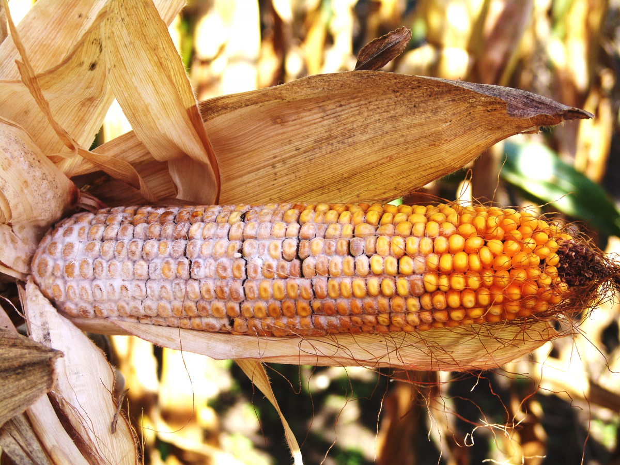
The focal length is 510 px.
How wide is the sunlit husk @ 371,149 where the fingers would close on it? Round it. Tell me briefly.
0.05 meters wide.
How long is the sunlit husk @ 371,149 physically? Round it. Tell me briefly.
close to 0.19 meters
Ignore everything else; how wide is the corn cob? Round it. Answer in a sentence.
My estimate is 0.04 meters.
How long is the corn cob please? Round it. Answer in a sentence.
It measures roughly 0.20 meters.
